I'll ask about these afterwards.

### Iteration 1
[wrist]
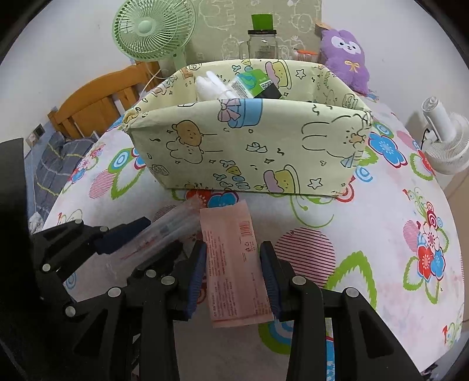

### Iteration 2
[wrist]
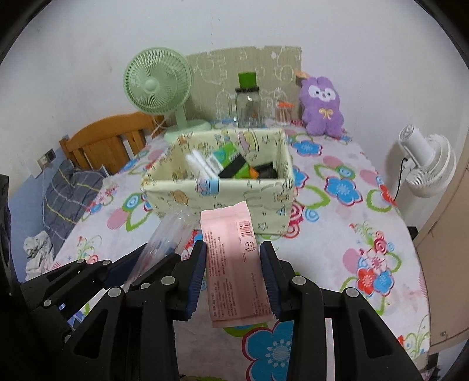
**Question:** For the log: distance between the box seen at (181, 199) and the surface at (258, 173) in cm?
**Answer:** Roughly 13.3 cm.

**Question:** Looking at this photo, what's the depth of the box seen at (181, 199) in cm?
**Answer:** It's roughly 22.2 cm from the lens.

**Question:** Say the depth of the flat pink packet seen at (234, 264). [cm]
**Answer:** 11.4 cm.

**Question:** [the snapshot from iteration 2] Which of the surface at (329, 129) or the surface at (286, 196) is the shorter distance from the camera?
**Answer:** That would be the surface at (286, 196).

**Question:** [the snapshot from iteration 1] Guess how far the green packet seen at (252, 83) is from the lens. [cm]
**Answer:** Around 14.6 cm.

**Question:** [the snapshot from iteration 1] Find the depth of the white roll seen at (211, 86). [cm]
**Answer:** 13.6 cm.

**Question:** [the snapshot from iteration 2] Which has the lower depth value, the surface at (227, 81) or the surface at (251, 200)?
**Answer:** I'd say the surface at (251, 200).

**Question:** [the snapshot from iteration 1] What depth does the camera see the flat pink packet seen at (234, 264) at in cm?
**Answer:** Roughly 11.4 cm.

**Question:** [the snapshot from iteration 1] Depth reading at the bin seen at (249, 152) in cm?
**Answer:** 13.2 cm.

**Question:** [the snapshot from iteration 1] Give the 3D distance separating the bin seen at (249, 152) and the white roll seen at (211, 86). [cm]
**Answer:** I get 7.2 cm.

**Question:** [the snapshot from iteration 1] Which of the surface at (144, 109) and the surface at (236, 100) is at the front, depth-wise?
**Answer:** Going with the surface at (236, 100).

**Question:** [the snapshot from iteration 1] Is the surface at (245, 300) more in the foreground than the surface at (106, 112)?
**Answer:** yes

